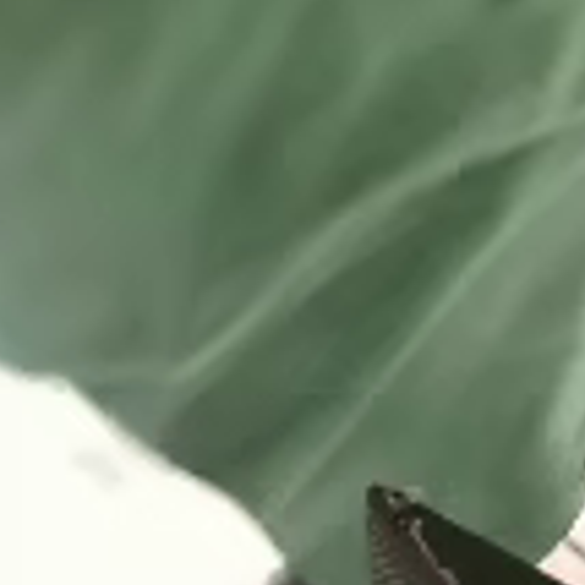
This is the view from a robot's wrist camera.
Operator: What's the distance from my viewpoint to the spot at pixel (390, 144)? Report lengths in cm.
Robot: 28.8
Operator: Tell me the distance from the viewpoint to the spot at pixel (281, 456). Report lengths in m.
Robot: 0.324
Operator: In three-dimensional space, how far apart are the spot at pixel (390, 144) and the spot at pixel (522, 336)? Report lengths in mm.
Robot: 112
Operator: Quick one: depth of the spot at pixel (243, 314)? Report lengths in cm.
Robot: 28.3
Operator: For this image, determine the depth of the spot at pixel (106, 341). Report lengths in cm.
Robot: 26.1
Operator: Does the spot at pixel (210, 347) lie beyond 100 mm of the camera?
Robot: yep
